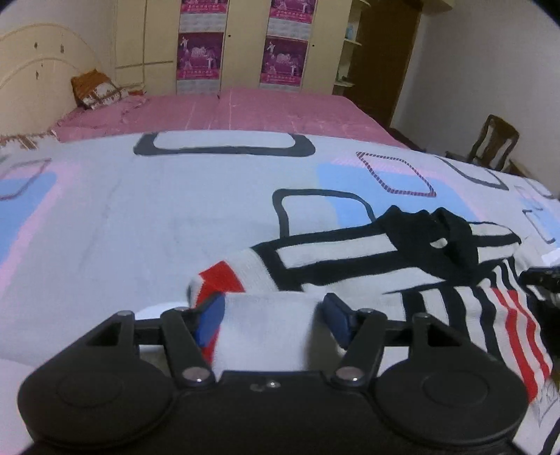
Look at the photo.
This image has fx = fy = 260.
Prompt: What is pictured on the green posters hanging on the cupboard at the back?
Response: The posters at the back aren't green; they are pink and purple, with pale figures on them.

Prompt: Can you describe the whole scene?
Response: A black two-fingered gripper with bluish tips reaches over a bunched white cloth with black and red stripes. The cloth lies on a pale surface with dark outlined shapes and patches of pastel colour. Behind it are a pink cover, cream cupboard doors with posters, a doorway and a dark chair.

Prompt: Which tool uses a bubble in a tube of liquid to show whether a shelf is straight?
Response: A spirit level

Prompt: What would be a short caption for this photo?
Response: Gripper over striped fabric in a bedroom

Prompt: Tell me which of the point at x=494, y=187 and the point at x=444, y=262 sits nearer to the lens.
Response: The point at x=444, y=262.

